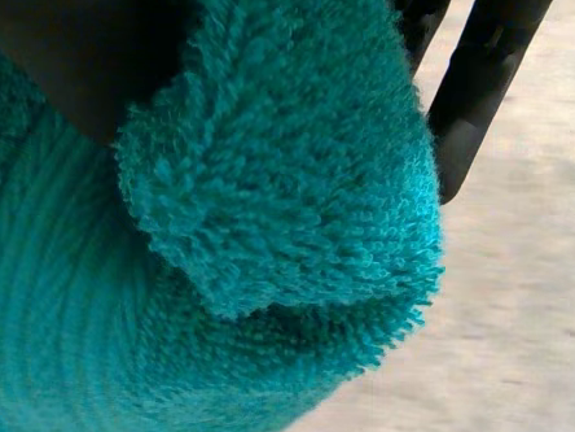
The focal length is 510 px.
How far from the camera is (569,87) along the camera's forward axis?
21.53 inches

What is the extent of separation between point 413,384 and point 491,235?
0.167 m

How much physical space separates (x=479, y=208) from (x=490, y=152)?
2.46 inches

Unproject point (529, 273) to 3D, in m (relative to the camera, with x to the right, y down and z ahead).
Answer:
(0.238, 0.056, 0.510)

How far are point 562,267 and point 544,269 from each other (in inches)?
0.69

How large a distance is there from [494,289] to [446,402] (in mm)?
118

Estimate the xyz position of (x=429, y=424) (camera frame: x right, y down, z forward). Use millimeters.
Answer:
(132, 195, 488)

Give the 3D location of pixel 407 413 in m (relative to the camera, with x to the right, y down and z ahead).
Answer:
(0.113, 0.185, 0.492)

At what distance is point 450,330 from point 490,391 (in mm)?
64

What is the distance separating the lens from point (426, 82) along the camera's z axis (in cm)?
56.3

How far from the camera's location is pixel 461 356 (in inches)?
19.62

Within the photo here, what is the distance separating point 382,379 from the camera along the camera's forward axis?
500 millimetres

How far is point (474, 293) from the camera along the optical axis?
1.674 ft

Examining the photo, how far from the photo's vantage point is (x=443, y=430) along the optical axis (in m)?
0.486

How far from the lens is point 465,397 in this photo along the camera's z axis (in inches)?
19.32

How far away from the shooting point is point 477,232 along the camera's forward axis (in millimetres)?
522

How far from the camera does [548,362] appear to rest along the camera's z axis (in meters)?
0.491

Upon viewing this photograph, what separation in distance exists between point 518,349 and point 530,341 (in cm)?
1.4
